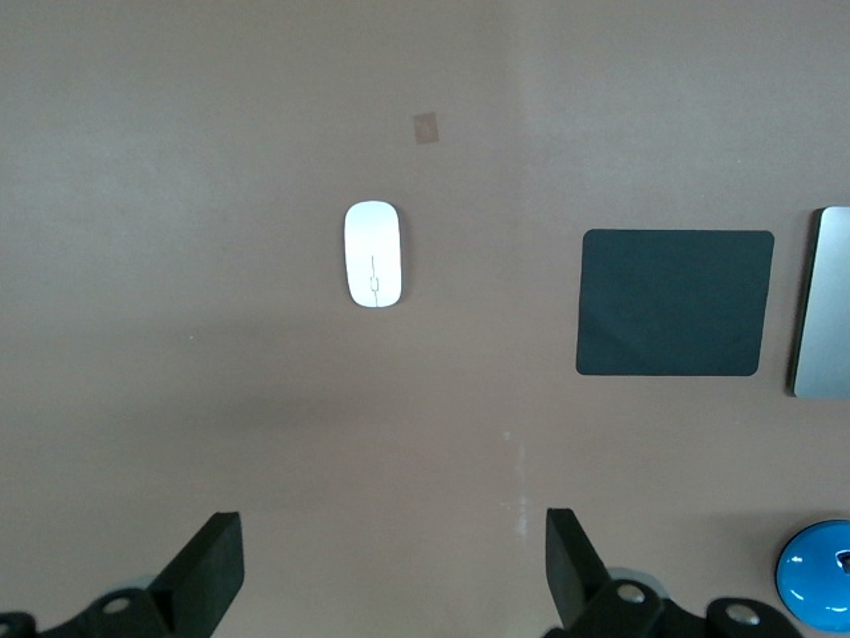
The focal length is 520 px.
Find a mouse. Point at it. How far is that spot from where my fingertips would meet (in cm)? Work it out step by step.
Where the fingertips would meet: pixel (396, 519), depth ≈ 16.4 cm
Mouse: pixel (373, 238), depth ≈ 54.5 cm
Ahead = object depth - fingertip depth = 54.5 - 16.4 = 38.1 cm
Right of the fingertips ≈ -4.8 cm
Down from the fingertips ≈ -15.3 cm
Total distance = √(ahead² + right² + down²) = √(38.1² + (-4.8)² + (-15.3)²) = 41.3 cm
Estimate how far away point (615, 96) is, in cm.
52.3
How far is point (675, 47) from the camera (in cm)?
51.3
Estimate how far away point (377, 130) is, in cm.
53.3
